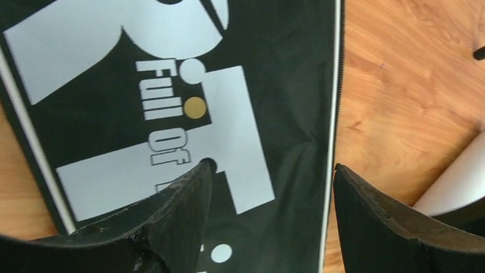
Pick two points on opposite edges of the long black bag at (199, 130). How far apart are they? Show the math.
Physical size ~ 17.4 cm
Opposite edges: (14, 130), (334, 130)
Size in pixels = 334 - 14 = 320 px
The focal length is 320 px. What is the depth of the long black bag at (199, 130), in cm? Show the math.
Distance = focal length * physical size / size in pixels = 320 * 17.4 / 320 = 17.4 cm
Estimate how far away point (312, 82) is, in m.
0.20
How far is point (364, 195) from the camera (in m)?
0.11
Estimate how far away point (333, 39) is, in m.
0.21
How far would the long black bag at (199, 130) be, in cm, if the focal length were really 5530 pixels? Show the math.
Distance = focal length * physical size / size in pixels = 5530 * 17.4 / 320 = 300.7 cm
